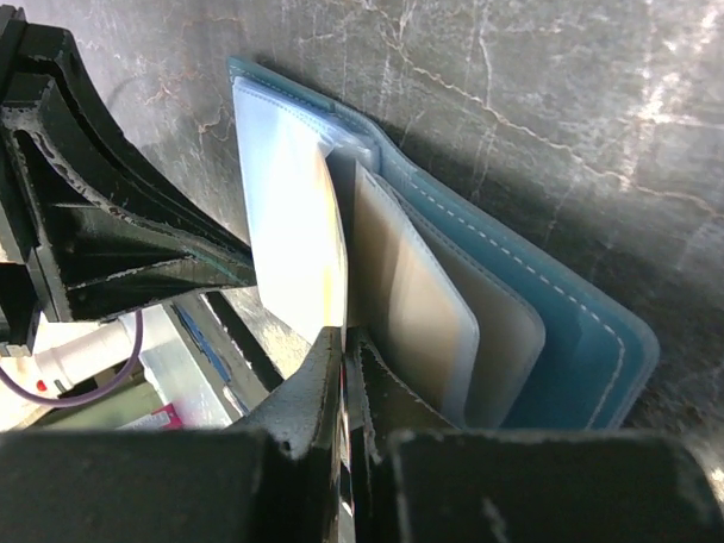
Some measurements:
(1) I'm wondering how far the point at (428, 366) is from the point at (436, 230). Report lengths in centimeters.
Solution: 3.3
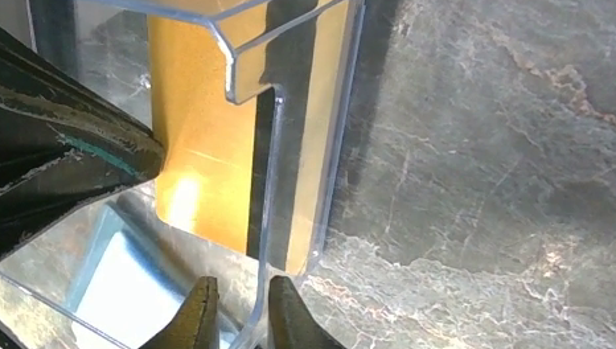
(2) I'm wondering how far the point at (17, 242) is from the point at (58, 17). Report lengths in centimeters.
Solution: 9.7
